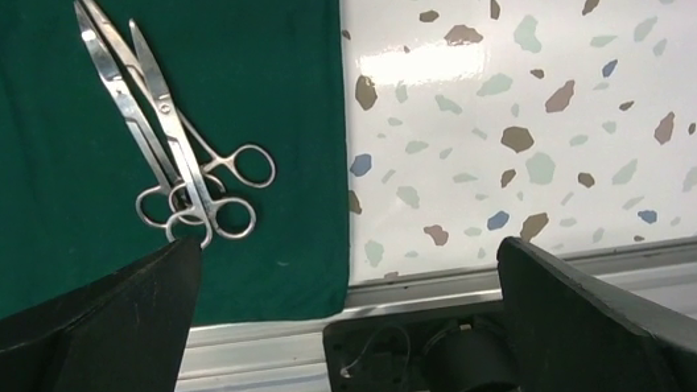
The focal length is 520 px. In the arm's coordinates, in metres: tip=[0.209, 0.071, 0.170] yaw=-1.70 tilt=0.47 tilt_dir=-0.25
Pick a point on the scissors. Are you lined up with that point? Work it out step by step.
Scissors: at (127, 57)
Going straight down, the gripper lands at: (334, 107)
Error right in the image ≈ -0.110 m
Error up in the image ≈ 0.030 m
Image right, in the arm's axes = (cos(yaw), sin(yaw)) = (cos(-1.70), sin(-1.70)) = (-0.129, -0.992)
Image up, in the arm's axes = (-sin(yaw), cos(yaw)) = (0.992, -0.129)
Move = error right × image right + error up × image up = -0.110 × (-0.129, -0.992) + 0.030 × (0.992, -0.129) = (0.044, 0.105) m
Target = tip + move = (0.209, 0.071) + (0.044, 0.105) = (0.253, 0.176) m
Length of the move = √(0.044² + 0.105²) = 0.114 m
Lined up (within 0.02 m)? 0.114 ≥ 0.02, so no
